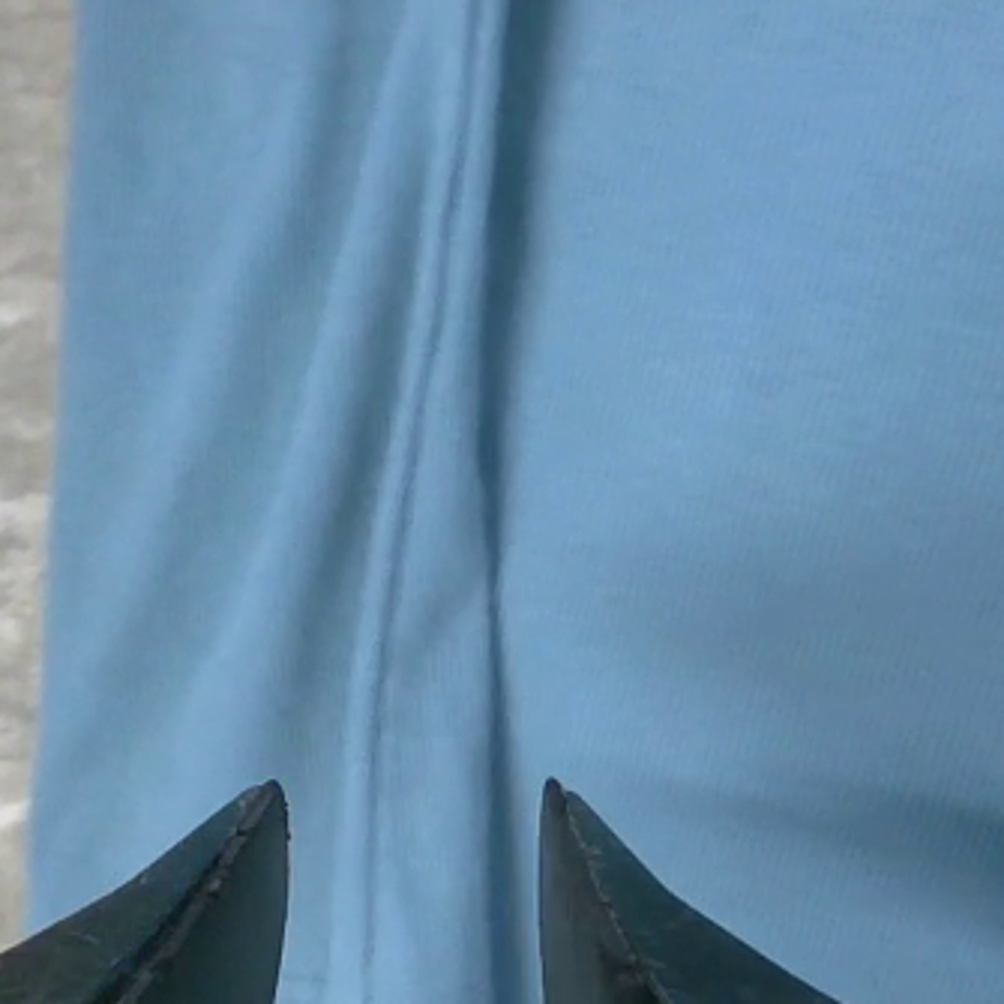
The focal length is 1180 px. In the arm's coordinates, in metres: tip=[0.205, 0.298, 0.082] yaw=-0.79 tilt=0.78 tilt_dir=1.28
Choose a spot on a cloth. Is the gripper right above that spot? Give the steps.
Cloth: at (789, 409)
Where the gripper would land: (588, 703)
Gap right in the image: about 0.032 m
Gap up in the image: about 0.051 m
Image right, in the arm's axes = (cos(yaw), sin(yaw)) = (cos(-0.79), sin(-0.79)) = (0.704, -0.710)
Image up, in the arm's axes = (-sin(yaw), cos(yaw)) = (0.710, 0.704)
Move = gap right * image right + gap up * image up = 0.032 * (0.704, -0.710) + 0.051 * (0.710, 0.704) = (0.059, 0.013) m
Target = tip + move = (0.205, 0.298) + (0.059, 0.013) = (0.264, 0.311) m
Distance to move = sqrt(0.059^2 + 0.013^2) = 0.060 m
Lined up (within 0.02 m)? 0.060 >= 0.02, so no
